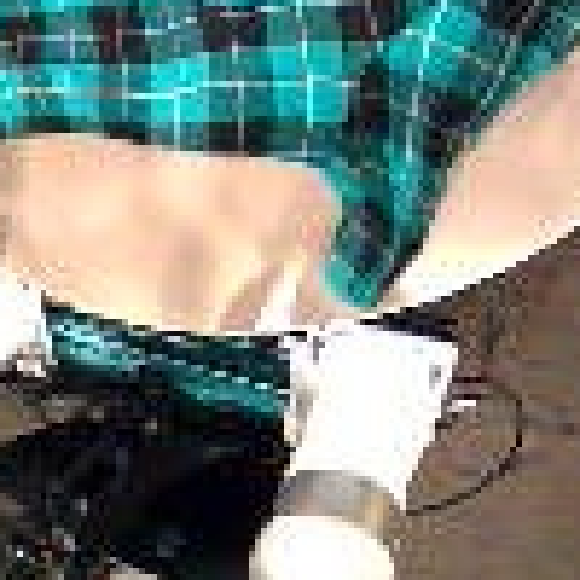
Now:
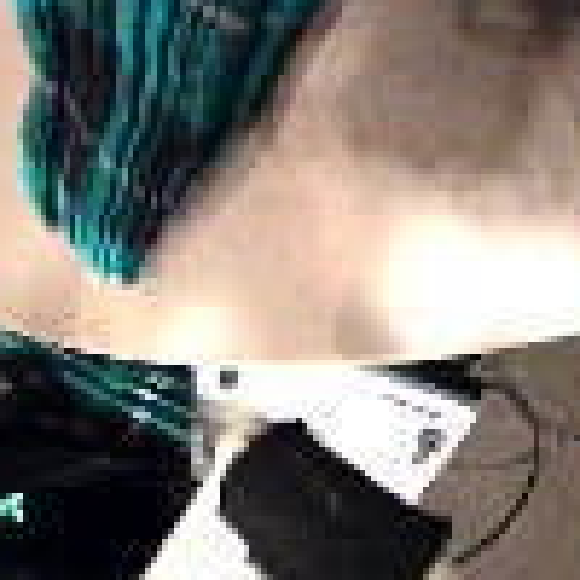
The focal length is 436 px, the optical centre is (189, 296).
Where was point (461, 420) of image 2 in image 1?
[453, 353]
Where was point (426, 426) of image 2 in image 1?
[433, 364]
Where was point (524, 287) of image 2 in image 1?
[460, 264]
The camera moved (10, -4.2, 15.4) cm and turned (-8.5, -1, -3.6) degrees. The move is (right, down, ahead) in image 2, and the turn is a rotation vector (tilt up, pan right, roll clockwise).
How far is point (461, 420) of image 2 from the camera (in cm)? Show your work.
In image 1: (453, 353)
Lens distortion: too large to triangulate
Depth ≈ 17.0 cm
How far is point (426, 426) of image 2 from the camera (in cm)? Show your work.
In image 1: (433, 364)
Lens distortion: too large to triangulate
Depth ≈ 18.2 cm
